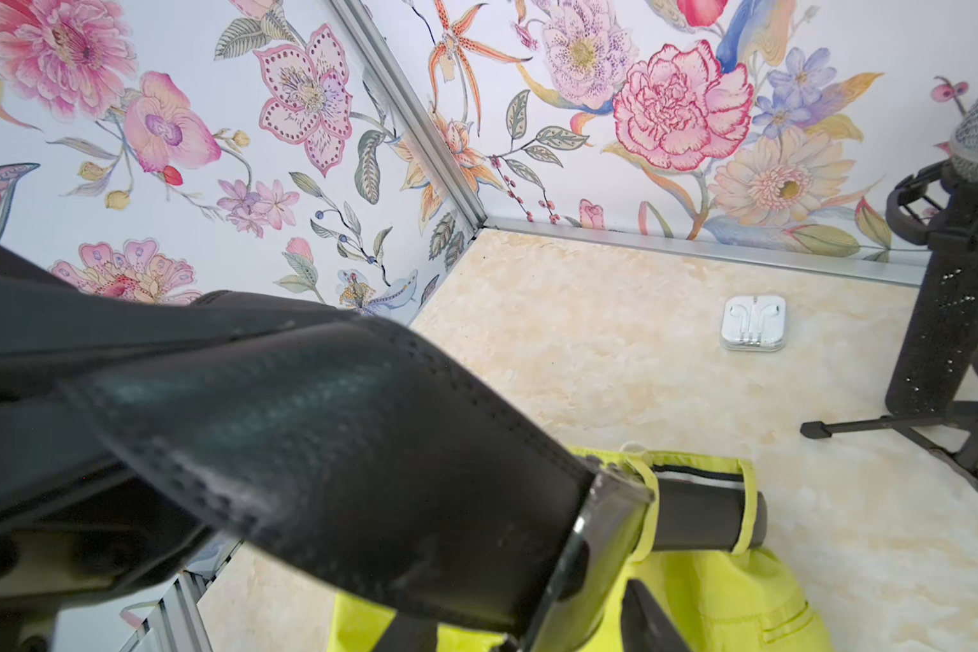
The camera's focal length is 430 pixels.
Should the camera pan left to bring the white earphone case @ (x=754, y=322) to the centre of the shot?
No.
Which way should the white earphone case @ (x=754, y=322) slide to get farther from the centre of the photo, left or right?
Right.
